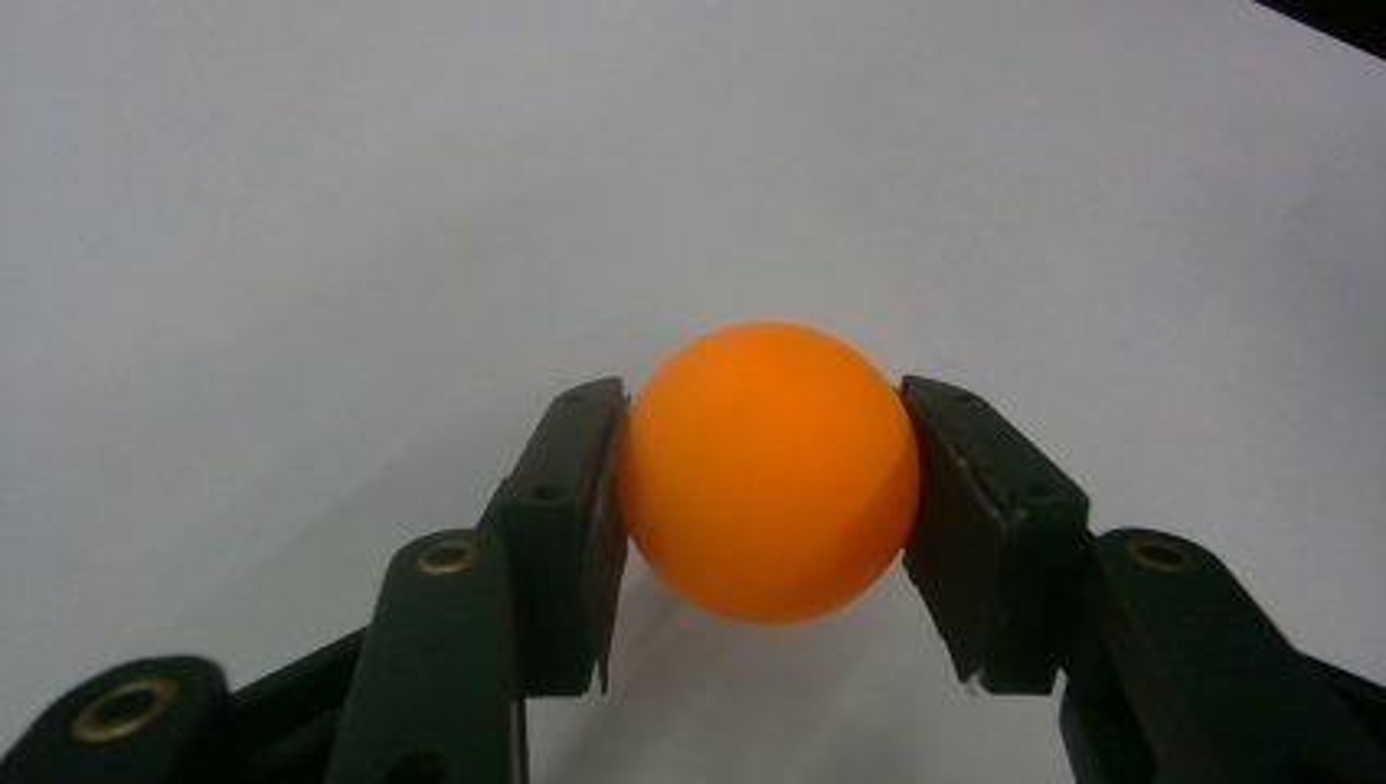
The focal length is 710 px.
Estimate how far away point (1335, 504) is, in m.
0.170
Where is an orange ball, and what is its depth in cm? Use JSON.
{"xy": [766, 468], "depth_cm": 6.9}
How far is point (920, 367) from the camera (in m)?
0.174
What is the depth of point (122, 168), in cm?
17.1
